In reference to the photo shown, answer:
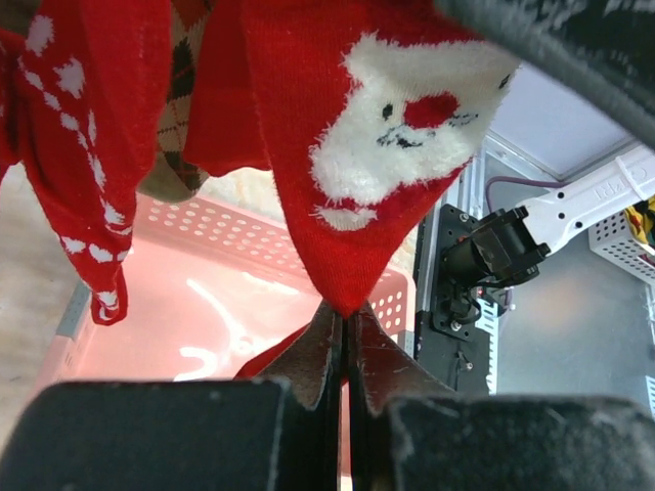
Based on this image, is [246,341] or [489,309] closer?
[246,341]

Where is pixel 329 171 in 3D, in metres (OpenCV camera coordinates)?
(0.000, -0.016, 0.093)

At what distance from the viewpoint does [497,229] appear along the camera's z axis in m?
0.49

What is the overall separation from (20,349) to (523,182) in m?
0.75

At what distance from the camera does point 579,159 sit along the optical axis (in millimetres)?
801

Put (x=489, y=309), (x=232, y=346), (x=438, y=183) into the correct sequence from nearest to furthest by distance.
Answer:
(x=438, y=183) < (x=232, y=346) < (x=489, y=309)

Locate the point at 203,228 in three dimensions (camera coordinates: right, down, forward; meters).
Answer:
(-0.121, -0.016, 0.436)

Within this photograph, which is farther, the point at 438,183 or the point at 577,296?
the point at 577,296

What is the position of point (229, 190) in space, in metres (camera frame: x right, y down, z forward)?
(-0.111, -0.062, 0.510)

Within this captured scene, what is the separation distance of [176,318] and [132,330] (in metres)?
0.04

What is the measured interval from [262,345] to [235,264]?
0.09 meters

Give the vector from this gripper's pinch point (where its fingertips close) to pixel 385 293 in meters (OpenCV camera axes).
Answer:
(0.058, 0.034, 0.342)

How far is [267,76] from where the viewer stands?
3.10 inches

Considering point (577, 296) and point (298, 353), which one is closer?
point (298, 353)

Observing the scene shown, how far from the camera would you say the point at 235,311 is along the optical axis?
17.98 inches

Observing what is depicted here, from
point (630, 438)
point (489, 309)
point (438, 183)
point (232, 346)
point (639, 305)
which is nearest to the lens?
point (630, 438)

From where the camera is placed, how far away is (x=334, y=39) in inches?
2.94

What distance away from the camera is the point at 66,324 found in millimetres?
315

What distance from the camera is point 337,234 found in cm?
10.7

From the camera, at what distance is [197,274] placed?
1.489 ft

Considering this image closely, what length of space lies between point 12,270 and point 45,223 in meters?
0.05

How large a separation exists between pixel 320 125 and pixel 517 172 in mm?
784

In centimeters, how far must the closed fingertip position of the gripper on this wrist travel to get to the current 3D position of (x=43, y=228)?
37.1

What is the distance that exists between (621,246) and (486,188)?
0.884 feet

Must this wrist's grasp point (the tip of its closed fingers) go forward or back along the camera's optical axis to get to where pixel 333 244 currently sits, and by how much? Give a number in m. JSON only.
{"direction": "back", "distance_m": 0.040}

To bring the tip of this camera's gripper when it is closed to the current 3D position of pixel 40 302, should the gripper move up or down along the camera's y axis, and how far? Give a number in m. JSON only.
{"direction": "down", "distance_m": 0.029}

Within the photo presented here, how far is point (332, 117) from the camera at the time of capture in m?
0.09
